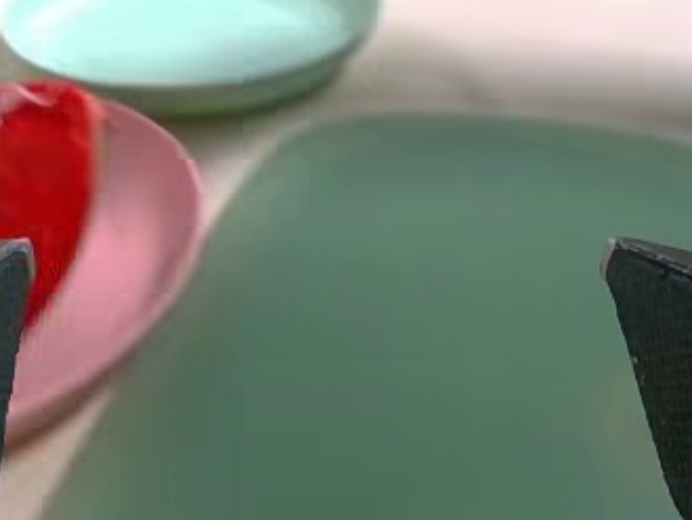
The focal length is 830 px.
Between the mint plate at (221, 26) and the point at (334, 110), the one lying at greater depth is the mint plate at (221, 26).
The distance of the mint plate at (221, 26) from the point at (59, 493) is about 0.285m.
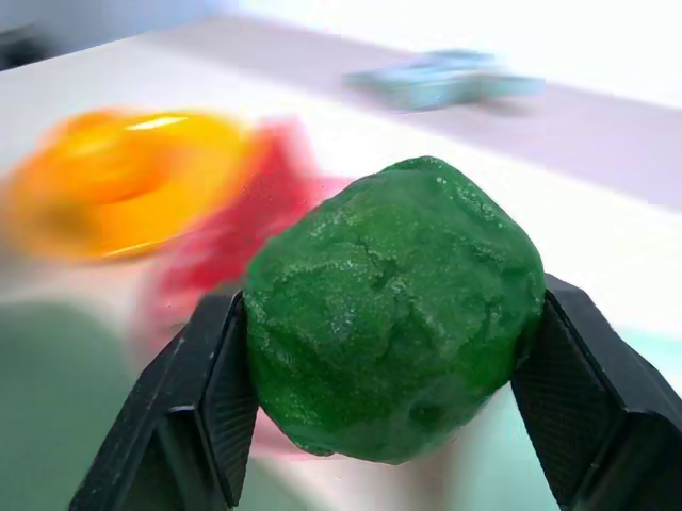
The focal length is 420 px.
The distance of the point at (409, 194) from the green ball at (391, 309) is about 0.022m.
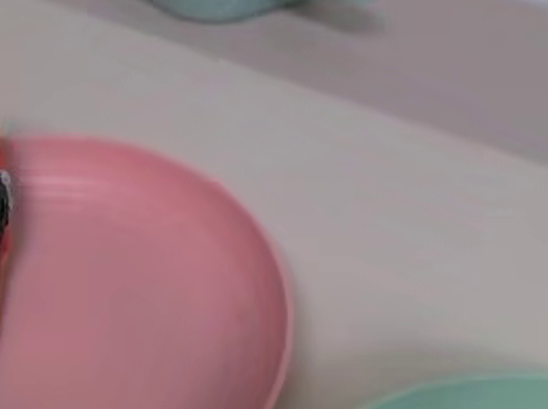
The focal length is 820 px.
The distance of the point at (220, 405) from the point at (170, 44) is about 0.272m.
